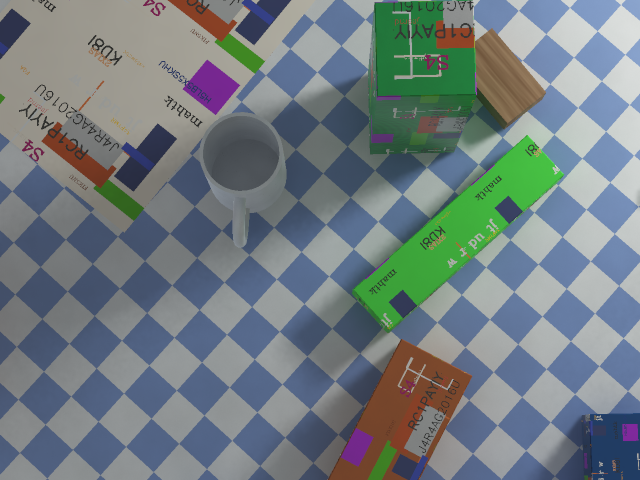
[INFO] the mug near (243, 166) distance from viewpoint: 1.33 m
[INFO] the point at (258, 68) depth (from camera): 1.35 m
[INFO] depth of the box near (457, 234): 1.29 m
[INFO] the block near (503, 81) distance from viewpoint: 1.32 m
[INFO] distant one of the point at (449, 98), the point at (74, 11): The point at (74, 11)
[INFO] the point at (452, 461) depth: 1.30 m
[INFO] the point at (410, 262) z distance from camera: 1.29 m
[INFO] depth reading for the point at (331, 325): 1.32 m
